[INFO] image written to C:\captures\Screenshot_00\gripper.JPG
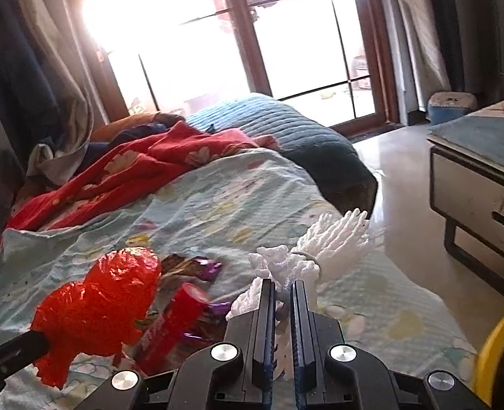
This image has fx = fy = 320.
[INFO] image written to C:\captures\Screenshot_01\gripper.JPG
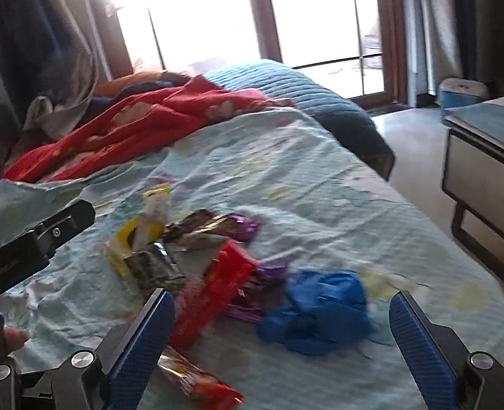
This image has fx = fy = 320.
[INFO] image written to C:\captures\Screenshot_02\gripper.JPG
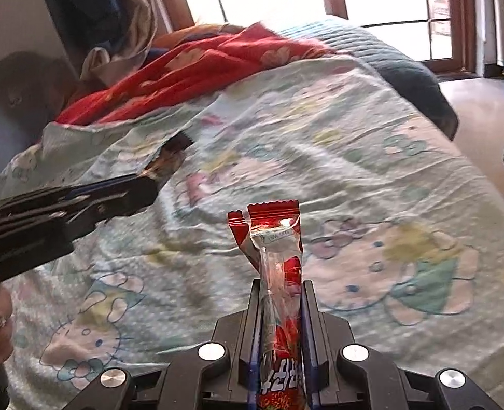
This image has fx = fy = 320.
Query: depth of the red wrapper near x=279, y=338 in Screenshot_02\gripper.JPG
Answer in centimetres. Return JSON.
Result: {"value_cm": 9.0}
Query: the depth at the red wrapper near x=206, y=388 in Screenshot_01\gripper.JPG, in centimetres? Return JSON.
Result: {"value_cm": 18.3}
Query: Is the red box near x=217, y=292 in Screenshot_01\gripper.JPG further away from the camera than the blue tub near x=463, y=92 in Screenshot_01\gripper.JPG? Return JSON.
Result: {"value": false}
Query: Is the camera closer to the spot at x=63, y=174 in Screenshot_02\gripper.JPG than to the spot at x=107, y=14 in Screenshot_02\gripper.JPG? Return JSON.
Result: {"value": true}
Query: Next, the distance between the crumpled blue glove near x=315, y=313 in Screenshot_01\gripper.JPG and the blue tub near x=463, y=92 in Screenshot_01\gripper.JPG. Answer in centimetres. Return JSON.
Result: {"value_cm": 173.6}
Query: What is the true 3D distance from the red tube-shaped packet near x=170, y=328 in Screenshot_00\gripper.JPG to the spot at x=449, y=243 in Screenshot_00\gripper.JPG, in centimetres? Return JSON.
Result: {"value_cm": 101.3}
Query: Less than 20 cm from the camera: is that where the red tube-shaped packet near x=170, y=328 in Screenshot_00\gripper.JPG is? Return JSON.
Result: {"value": false}
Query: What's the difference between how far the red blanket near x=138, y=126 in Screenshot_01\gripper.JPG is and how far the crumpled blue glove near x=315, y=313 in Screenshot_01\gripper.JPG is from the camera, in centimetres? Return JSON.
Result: {"value_cm": 35.4}
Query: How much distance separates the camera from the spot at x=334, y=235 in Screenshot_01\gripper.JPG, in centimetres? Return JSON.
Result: {"value_cm": 30.4}
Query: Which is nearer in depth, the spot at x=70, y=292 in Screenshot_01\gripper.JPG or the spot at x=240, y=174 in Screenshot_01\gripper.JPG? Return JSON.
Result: {"value": "spot at x=70, y=292 in Screenshot_01\\gripper.JPG"}
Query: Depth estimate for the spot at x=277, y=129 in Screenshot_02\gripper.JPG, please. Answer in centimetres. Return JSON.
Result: {"value_cm": 37.8}
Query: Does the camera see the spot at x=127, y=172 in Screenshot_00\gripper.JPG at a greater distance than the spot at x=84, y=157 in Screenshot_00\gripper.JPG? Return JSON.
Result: {"value": false}
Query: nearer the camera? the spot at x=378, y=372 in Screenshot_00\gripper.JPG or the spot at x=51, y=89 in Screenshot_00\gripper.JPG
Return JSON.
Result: {"value": "spot at x=378, y=372 in Screenshot_00\\gripper.JPG"}
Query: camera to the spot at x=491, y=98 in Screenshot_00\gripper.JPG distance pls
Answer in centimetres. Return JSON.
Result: {"value_cm": 164.7}
